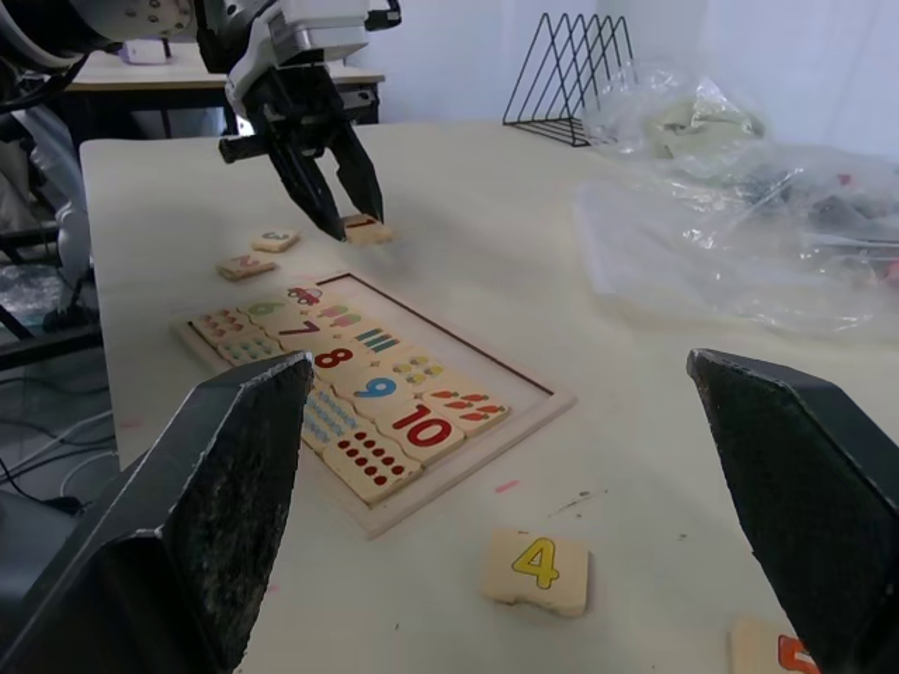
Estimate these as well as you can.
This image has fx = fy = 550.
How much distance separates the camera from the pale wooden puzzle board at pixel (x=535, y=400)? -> 0.27m from the camera.
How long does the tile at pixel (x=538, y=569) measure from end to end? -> Maybe 0.03m.
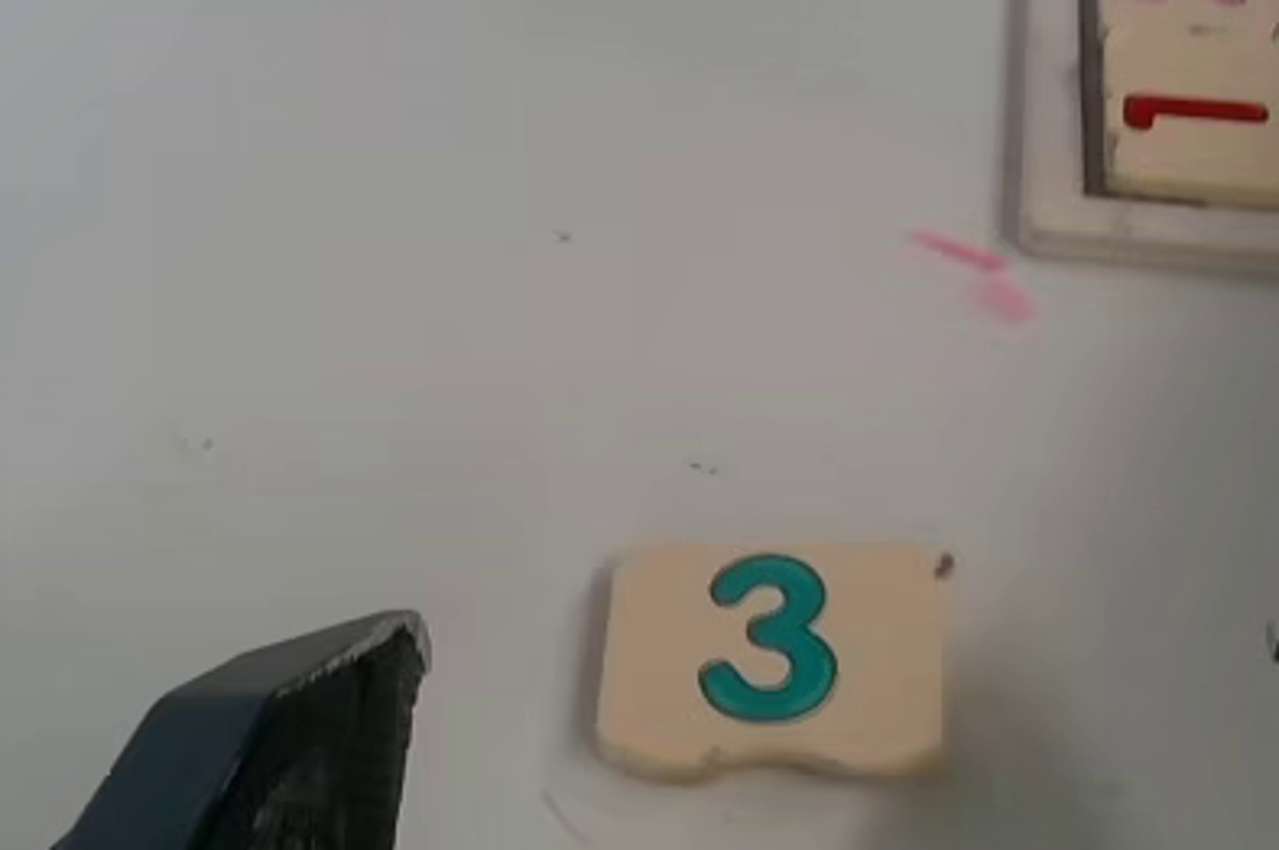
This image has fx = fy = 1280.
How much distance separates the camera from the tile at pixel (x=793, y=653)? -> 0.13m from the camera.
